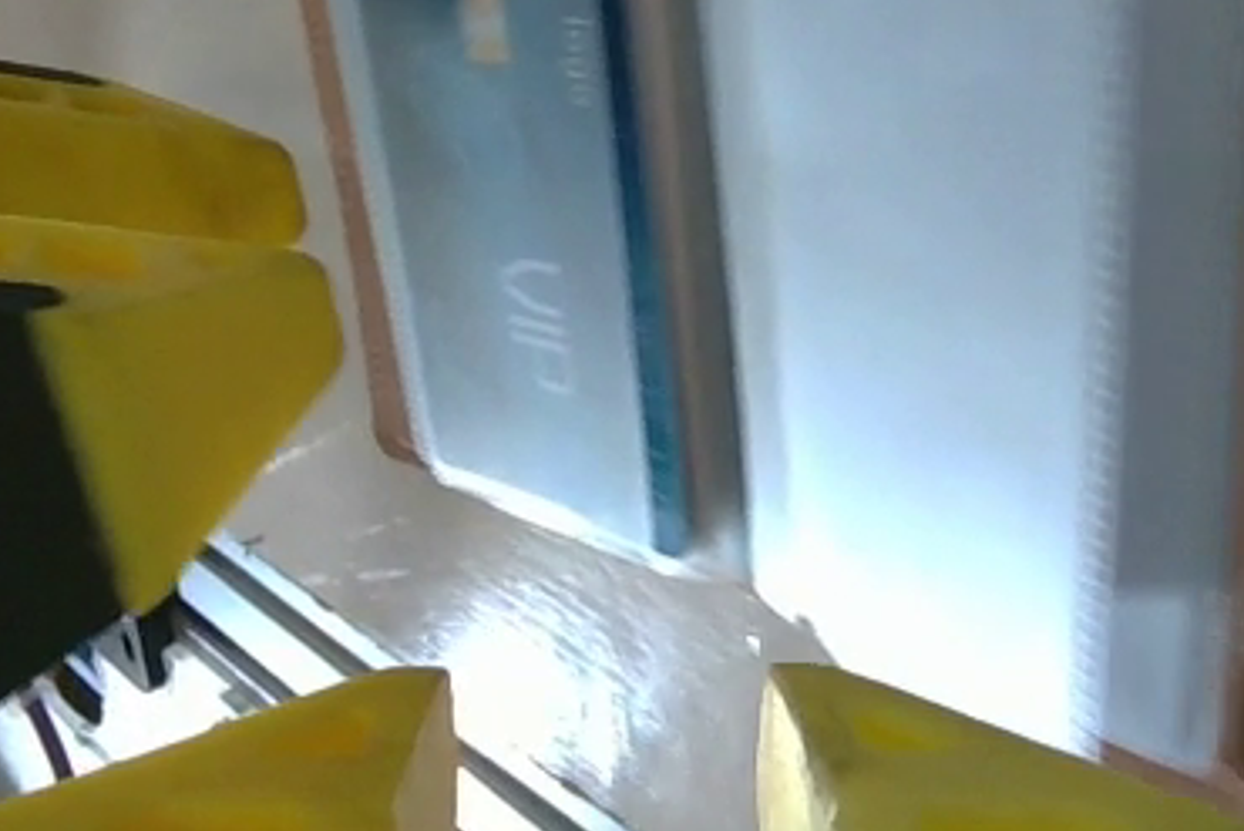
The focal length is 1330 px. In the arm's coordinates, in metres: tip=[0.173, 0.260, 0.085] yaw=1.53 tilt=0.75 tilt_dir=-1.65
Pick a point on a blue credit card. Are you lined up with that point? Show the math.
Blue credit card: pixel (519, 257)
Where the gripper would land if lowered vertically: (1036, 394)
Offset right in the picture ≈ -0.077 m
Offset up in the picture ≈ -0.010 m (as if seen from straight overhead; perspective puts the point's pixel above the landing spot)
Picture right, in the arm's axes = (cos(yaw), sin(yaw)) = (cos(1.53), sin(1.53)) = (0.041, 0.999)
Picture up, in the arm's axes = (-sin(yaw), cos(yaw)) = (-0.999, 0.041)
Move = offset right × picture right + offset up × picture up = -0.077 × (0.041, 0.999) + (-0.010) × (-0.999, 0.041) = (0.007, -0.077) m
New position = tip + move = (0.173, 0.260) + (0.007, -0.077) = (0.180, 0.183) m
Distance to move = √(0.007² + (-0.077)²) = 0.077 m
Lined up (within 0.02 m)? 0.077 ≥ 0.02, so no
